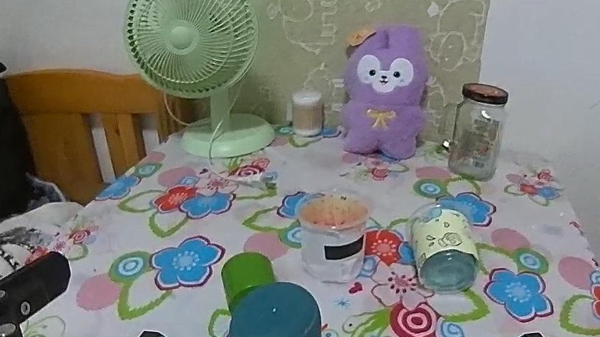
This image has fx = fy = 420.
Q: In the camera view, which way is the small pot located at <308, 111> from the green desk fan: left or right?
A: right
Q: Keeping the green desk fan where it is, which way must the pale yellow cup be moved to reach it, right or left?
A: left
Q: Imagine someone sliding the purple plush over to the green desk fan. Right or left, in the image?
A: left
